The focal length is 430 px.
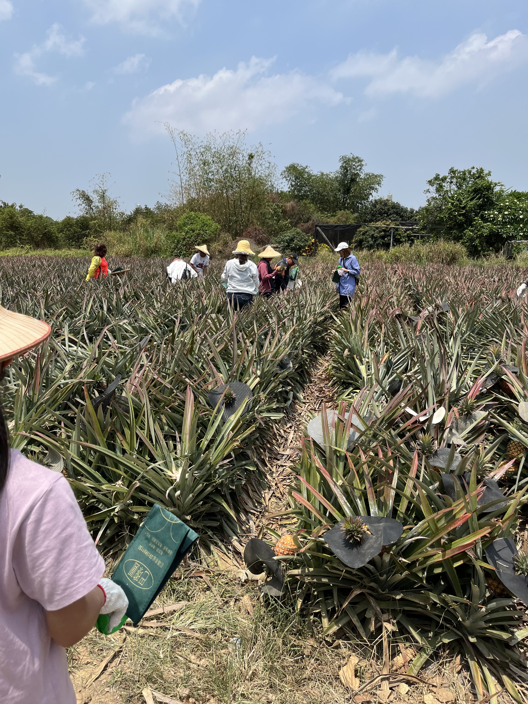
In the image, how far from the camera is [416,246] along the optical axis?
58.0 ft

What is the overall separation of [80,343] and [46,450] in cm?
125

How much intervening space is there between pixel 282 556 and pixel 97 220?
31.7 m

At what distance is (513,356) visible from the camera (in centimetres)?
355

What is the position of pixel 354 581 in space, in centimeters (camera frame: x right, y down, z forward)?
(42, 107, 202)

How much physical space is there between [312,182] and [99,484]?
2611 inches

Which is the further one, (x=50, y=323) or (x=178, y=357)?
(x=50, y=323)

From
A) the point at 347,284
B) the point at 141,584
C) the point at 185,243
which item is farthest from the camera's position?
the point at 185,243

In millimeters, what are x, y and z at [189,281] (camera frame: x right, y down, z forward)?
(-1218, -1160, 7102)

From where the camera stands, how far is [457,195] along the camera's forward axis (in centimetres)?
1942

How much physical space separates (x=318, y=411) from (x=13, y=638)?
377cm

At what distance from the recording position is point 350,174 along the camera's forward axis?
62531mm

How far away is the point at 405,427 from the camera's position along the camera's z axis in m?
2.55

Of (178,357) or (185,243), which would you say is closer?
(178,357)

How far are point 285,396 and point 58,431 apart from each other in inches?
84.2

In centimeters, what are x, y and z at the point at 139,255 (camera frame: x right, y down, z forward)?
(-572, -441, 1988)

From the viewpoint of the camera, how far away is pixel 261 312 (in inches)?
207

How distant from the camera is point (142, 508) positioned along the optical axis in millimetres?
2371

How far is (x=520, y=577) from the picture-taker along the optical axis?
1732 mm

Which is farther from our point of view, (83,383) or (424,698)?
(83,383)

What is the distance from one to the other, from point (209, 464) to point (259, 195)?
81.5 ft

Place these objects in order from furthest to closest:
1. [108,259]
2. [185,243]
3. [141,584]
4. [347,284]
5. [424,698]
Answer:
[185,243], [108,259], [347,284], [424,698], [141,584]

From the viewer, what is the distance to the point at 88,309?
475 centimetres
